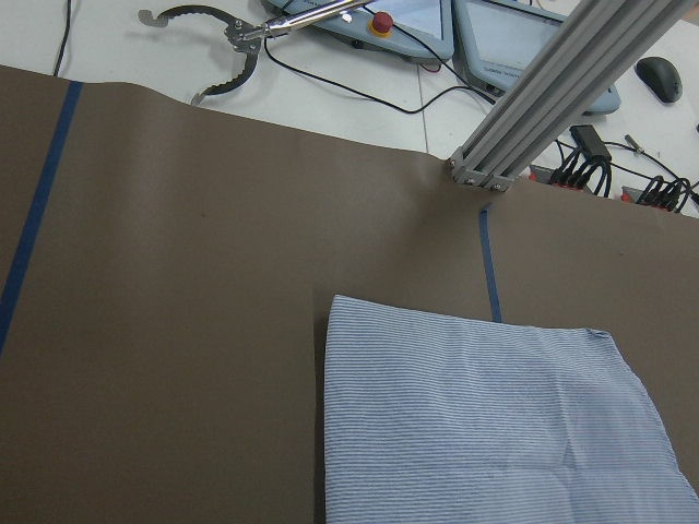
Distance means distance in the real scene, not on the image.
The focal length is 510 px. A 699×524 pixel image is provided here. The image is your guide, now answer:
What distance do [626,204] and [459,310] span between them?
12.23 inches

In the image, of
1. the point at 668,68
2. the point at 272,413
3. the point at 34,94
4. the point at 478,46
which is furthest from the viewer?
the point at 668,68

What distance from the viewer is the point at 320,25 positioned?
2.341ft

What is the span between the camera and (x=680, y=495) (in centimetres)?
45.7

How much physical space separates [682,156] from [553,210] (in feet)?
1.71

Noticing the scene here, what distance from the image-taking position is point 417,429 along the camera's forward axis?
15.85 inches

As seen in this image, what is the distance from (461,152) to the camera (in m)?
0.53

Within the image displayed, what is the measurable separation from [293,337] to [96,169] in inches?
8.29

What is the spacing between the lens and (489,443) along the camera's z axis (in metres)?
0.42

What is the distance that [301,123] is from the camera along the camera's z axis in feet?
2.14

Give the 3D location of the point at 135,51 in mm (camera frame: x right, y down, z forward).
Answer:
(-259, -258, 614)

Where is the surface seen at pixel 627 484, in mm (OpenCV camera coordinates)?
(243, 193, 444)

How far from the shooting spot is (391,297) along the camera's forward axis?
1.489ft

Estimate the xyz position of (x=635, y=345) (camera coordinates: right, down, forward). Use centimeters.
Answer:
(29.5, 8.4, 52.6)

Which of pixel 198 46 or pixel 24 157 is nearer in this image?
pixel 24 157

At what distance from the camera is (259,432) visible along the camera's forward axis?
36.3 centimetres

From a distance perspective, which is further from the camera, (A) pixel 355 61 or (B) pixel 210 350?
(A) pixel 355 61

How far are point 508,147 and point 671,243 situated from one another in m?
0.29

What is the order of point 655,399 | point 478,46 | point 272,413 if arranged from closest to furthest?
point 272,413
point 655,399
point 478,46

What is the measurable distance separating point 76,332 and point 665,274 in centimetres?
61.1

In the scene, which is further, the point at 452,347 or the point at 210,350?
the point at 452,347

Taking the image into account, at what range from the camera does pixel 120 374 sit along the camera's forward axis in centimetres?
35.0

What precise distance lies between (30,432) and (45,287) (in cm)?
10.0
